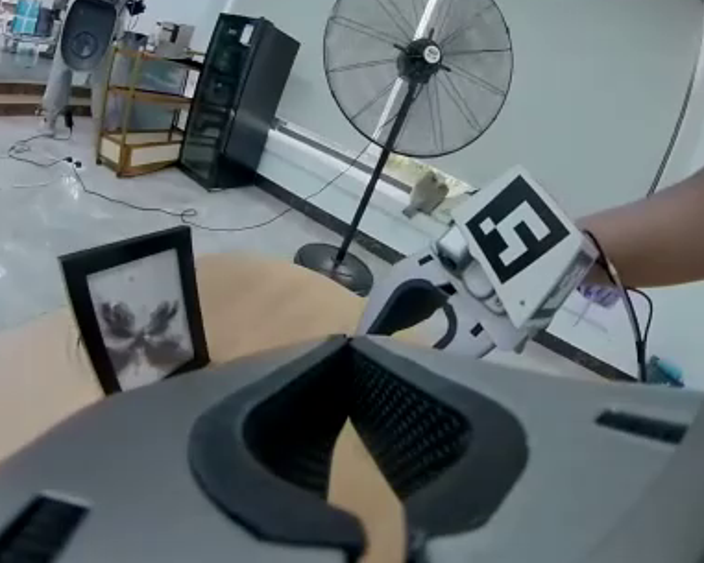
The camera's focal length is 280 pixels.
<question>Estimate how far from the lens the spot at pixel column 412, row 224 is. No need to be exact.</question>
<answer>160 centimetres</answer>
<question>Estimate the true distance between the spot at pixel column 126, row 65 and the spot at pixel column 400, row 222. No need to be exact.</question>
<answer>197 centimetres</answer>
<question>Depth of the spot at pixel column 575, row 202 from the viewer? No need to be exact.</question>
<answer>136 centimetres</answer>
<question>Depth reading at the spot at pixel column 126, row 65? No need to be exact.</question>
<answer>103 centimetres</answer>
